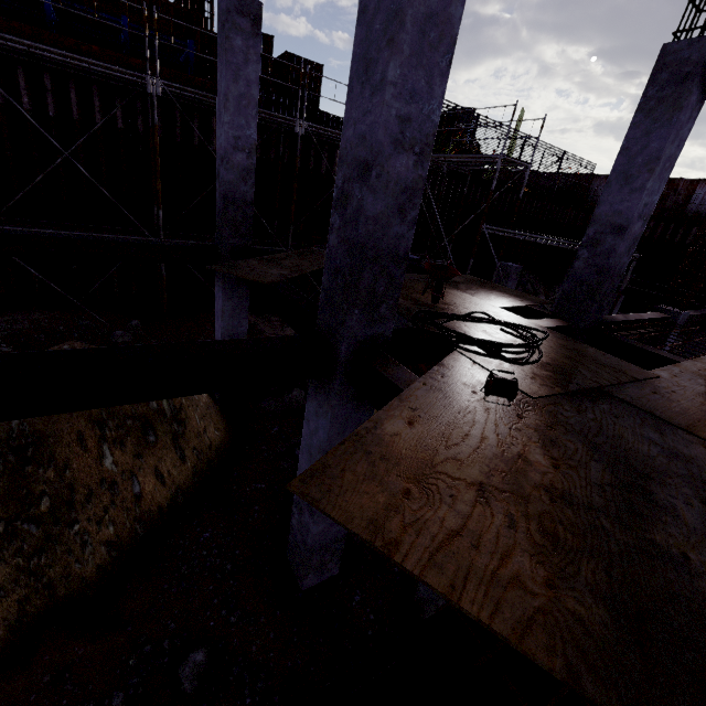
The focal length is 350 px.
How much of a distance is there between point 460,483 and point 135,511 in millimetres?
5772

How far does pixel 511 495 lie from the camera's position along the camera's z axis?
205cm

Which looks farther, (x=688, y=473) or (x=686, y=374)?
(x=686, y=374)

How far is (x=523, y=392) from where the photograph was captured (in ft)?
10.6

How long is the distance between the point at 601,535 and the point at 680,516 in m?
0.68

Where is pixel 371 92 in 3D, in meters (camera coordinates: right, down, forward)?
(0.15, -2.11, 2.86)

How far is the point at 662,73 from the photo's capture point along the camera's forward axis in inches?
201

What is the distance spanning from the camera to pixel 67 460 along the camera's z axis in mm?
4832

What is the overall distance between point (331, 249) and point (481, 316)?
2.96 m

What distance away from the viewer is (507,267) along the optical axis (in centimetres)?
1279

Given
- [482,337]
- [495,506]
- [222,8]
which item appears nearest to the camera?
[495,506]

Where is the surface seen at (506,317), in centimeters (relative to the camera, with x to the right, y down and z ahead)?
(249, -58, 570)

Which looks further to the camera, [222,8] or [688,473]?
[222,8]

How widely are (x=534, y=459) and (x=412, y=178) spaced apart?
2.52 m

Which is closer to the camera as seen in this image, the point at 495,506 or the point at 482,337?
the point at 495,506

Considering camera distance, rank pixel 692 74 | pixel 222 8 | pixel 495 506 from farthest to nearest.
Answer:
pixel 222 8, pixel 692 74, pixel 495 506

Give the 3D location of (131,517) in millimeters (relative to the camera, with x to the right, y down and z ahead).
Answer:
(-3534, 2635, 5641)

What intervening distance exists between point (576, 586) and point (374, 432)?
128 centimetres

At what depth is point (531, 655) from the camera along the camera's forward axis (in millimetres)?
1303

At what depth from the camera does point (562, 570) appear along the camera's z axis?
1.65 meters

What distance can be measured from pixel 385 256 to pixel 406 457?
1.96 m

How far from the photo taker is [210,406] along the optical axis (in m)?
7.75

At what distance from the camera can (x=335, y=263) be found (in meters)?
3.55
